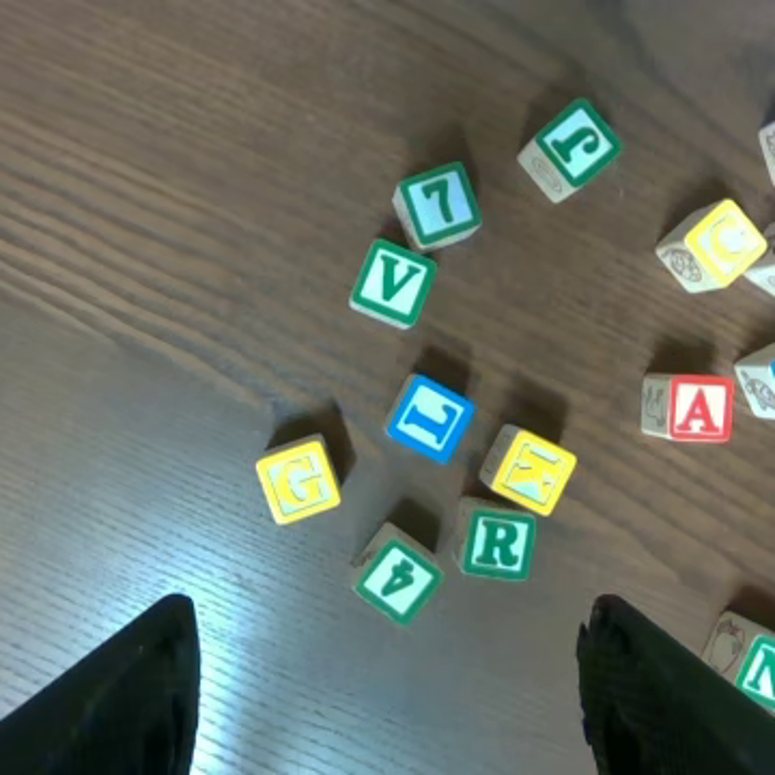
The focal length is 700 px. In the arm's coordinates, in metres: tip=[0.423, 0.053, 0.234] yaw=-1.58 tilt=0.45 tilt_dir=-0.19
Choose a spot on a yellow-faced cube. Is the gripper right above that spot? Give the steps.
Yellow-faced cube: pixel (296, 472)
Going straight down, the gripper lands at: (336, 453)
Gap right in the image ≈ -0.018 m
Gap up in the image ≈ -0.005 m
Image right, in the arm's axes = (cos(yaw), sin(yaw)) = (cos(-1.58), sin(-1.58)) = (-0.009, -1.000)
Image up, in the arm's axes = (-sin(yaw), cos(yaw)) = (1.000, -0.009)
Move = gap right × image right + gap up × image up = -0.018 × (-0.009, -1.000) + (-0.005) × (1.000, -0.009) = (-0.005, 0.018) m
Goal = tip + move = (0.423, 0.053) + (-0.005, 0.018) = (0.418, 0.071) m
Distance to move = √((-0.005)² + 0.018²) = 0.019 m
Lined up (within 0.02 m)? 0.019 < 0.02, so yes
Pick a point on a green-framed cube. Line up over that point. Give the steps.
Green-framed cube: pixel (395, 280)
Going straight down, the gripper lands at: (336, 453)
Gap right in the image ≈ 0.024 m
Gap up in the image ≈ 0.078 m
Image right, in the arm's axes = (cos(yaw), sin(yaw)) = (cos(-1.58), sin(-1.58)) = (-0.009, -1.000)
Image up, in the arm's axes = (-sin(yaw), cos(yaw)) = (1.000, -0.009)
Move = gap right × image right + gap up × image up = 0.024 × (-0.009, -1.000) + 0.078 × (1.000, -0.009) = (0.078, -0.025) m
Goal = tip + move = (0.423, 0.053) + (0.078, -0.025) = (0.501, 0.028) m
Distance to move = √(0.078² + (-0.025)²) = 0.082 m
Lined up before moving (within 0.02 m)? 0.082 ≥ 0.02, so no
